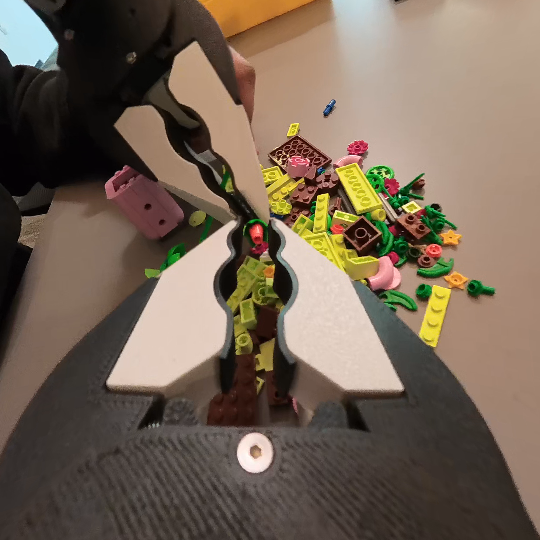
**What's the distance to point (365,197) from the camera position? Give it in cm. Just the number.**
19.2

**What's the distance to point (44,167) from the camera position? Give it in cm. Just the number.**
31.8

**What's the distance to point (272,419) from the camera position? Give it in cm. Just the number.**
15.7

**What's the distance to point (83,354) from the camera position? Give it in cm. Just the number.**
7.0

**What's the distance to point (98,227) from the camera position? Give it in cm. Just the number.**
27.5

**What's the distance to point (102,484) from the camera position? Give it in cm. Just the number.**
4.8

